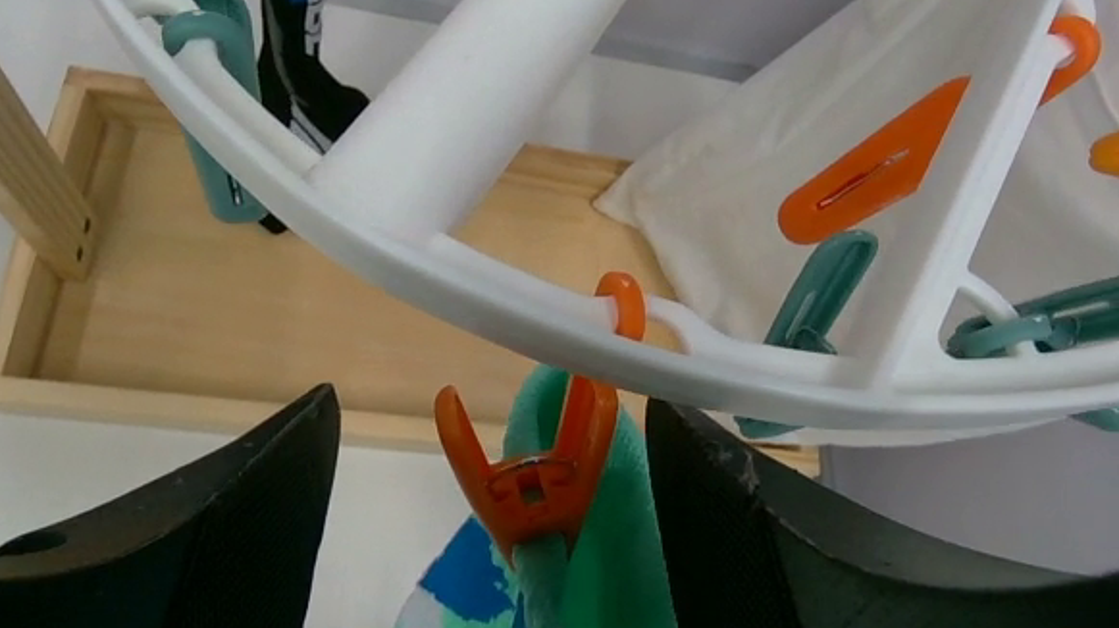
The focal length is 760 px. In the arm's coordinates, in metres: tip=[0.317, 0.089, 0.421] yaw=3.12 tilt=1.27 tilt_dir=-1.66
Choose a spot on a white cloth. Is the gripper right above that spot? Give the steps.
White cloth: pixel (703, 195)
Where the gripper would land: (489, 395)
Gap right in the picture ≈ 0.223 m
Gap up in the picture ≈ 0.239 m
Picture right, in the arm's axes = (cos(yaw), sin(yaw)) = (cos(3.12), sin(3.12)) = (-1.000, 0.022)
Picture up, in the arm's axes = (-sin(yaw), cos(yaw)) = (-0.022, -1.000)
Move = gap right · picture right + gap up · picture up = 0.223 · (-1.000, 0.022) + 0.239 · (-0.022, -1.000) = (-0.228, -0.234) m
Target = tip + move = (0.317, 0.089) + (-0.228, -0.234) = (0.089, -0.145) m
Length of the move = √((-0.228)² + (-0.234)²) = 0.327 m
Lined up (within 0.02 m)? 0.327 ≥ 0.02, so no
